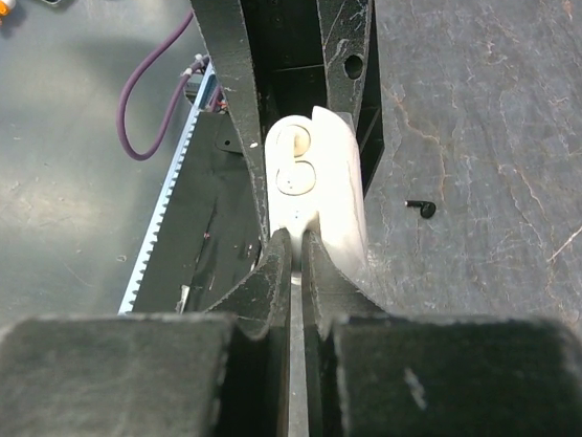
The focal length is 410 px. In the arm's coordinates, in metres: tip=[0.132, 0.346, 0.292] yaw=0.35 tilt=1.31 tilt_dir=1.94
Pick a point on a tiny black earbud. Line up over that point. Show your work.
Tiny black earbud: pixel (427, 209)
Spot straight below the gripper: (315, 328)
Error right in the image ≈ 0.122 m
Error up in the image ≈ 0.117 m
Image right, in the arm's axes = (cos(yaw), sin(yaw)) = (cos(0.35), sin(0.35)) = (0.939, 0.343)
Image up, in the arm's axes = (-sin(yaw), cos(yaw)) = (-0.343, 0.939)
Move = error right × image right + error up × image up = 0.122 × (0.939, 0.343) + 0.117 × (-0.343, 0.939) = (0.074, 0.152) m
New position = tip + move = (0.132, 0.346) + (0.074, 0.152) = (0.206, 0.498) m
Length of the move = √(0.074² + 0.152²) = 0.169 m
Lined up before the move (within 0.02 m)? 0.169 ≥ 0.02, so no
